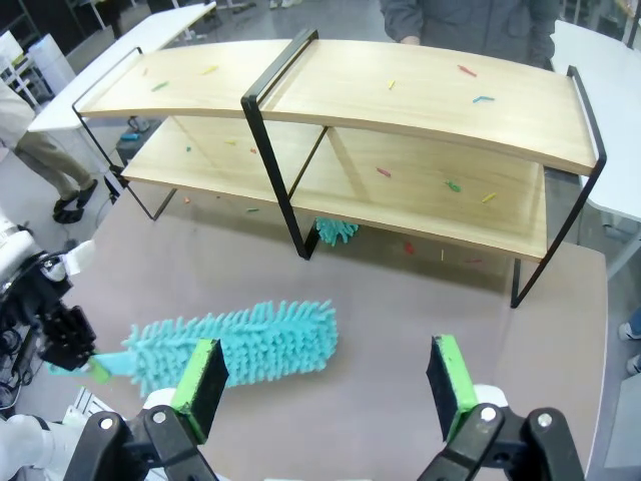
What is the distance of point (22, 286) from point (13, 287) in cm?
1.2

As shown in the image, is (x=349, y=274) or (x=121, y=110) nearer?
(x=121, y=110)

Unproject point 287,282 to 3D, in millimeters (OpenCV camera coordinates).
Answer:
(-61, 65, 670)

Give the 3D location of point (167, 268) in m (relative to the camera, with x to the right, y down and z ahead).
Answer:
(-0.330, 0.045, 0.733)

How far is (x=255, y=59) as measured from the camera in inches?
19.36

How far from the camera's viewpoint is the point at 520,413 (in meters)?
0.471

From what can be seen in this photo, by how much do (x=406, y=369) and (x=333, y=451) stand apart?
0.175 meters

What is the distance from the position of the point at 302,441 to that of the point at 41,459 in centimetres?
55.1

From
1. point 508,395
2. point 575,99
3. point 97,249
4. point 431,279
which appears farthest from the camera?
point 97,249

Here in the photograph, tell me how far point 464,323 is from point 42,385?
224.7cm

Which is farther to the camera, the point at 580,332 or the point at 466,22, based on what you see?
the point at 466,22

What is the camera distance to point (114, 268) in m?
0.760

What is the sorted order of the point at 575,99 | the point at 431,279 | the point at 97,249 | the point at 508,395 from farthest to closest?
1. the point at 97,249
2. the point at 431,279
3. the point at 508,395
4. the point at 575,99

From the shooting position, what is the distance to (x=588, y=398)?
44.9 cm

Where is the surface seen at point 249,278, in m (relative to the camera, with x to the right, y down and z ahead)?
(-0.137, 0.059, 0.687)

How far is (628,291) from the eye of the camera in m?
1.278

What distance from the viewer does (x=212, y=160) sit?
65.1cm

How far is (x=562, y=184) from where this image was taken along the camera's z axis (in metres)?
1.580

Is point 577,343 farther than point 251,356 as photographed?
Yes

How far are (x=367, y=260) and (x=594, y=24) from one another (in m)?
3.240

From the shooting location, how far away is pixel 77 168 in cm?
203.2

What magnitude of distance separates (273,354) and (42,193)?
314.5cm

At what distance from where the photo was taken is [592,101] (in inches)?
31.25
